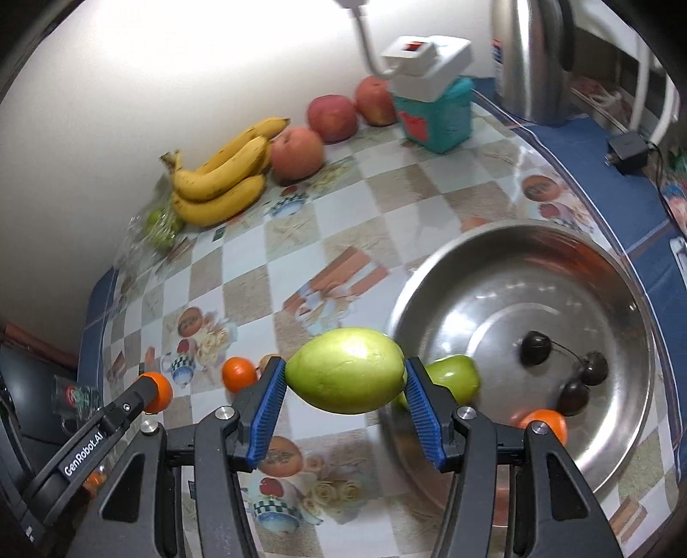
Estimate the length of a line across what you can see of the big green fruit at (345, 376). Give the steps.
True size ≈ 3.7 cm
Edge pixels: (340, 328), (349, 414)
Size in the image = √((349 - 340)² + (414 - 328)²) = 86 px
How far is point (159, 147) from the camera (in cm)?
34.2
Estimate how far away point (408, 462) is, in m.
0.142
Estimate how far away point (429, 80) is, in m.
0.168
